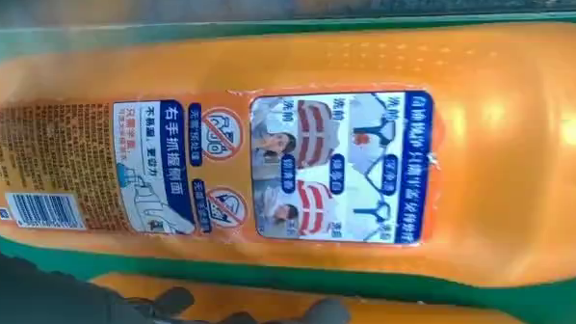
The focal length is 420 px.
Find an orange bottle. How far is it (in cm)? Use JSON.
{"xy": [431, 151], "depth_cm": 11.7}
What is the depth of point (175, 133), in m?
0.136
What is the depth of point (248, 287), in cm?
22.3
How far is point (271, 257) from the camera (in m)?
0.156
